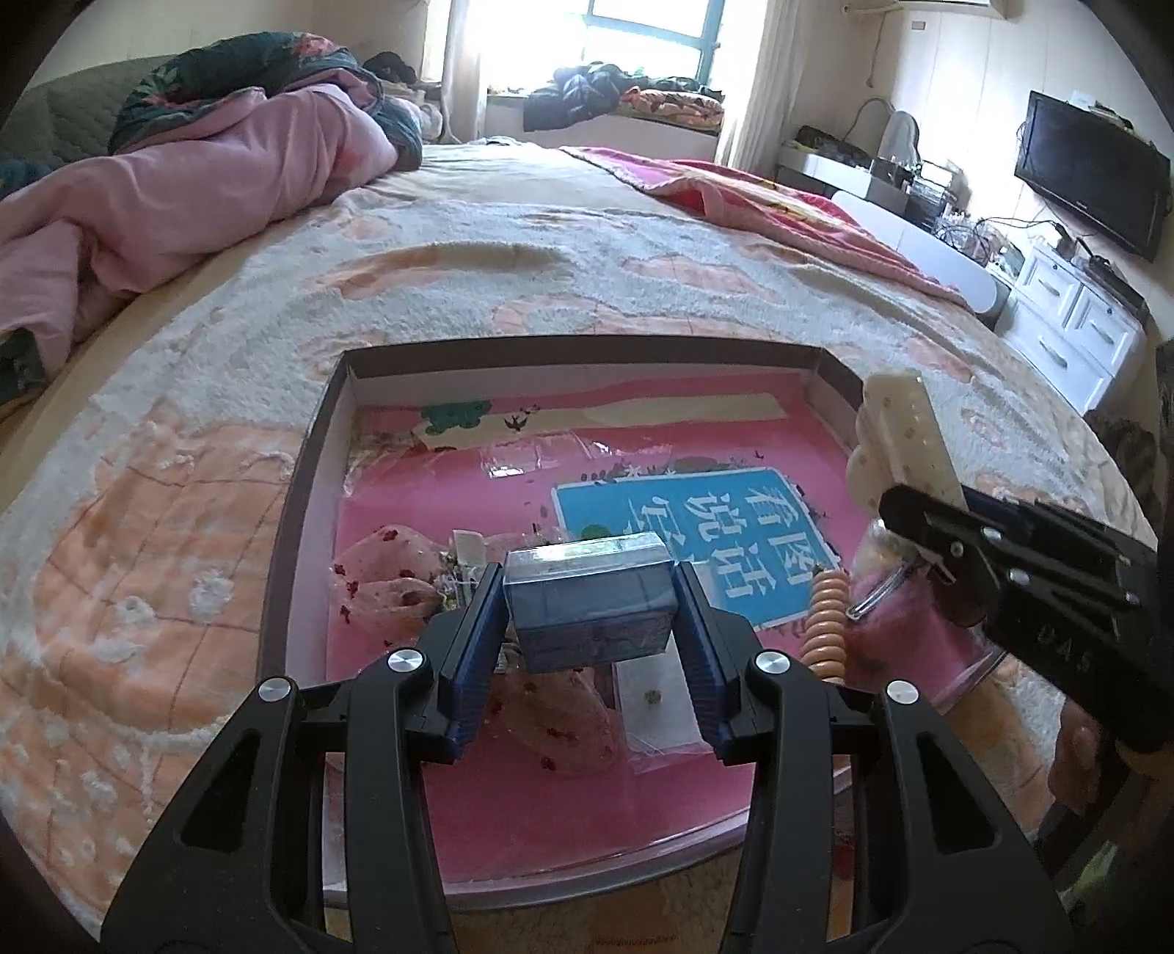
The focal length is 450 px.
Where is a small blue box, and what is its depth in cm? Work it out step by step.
Pixel: (593, 601)
Endpoints: (511, 614), (673, 591)
Size in the image = √((673 − 511)² + (614 − 591)²) = 164 px
Real size ≈ 4.0 cm
Depth = focal length × real size ÷ size in the image = 450 × 4.0 ÷ 164 = 11.0 cm
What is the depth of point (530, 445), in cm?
21.6
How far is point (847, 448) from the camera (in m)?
0.253
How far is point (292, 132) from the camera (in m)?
0.408
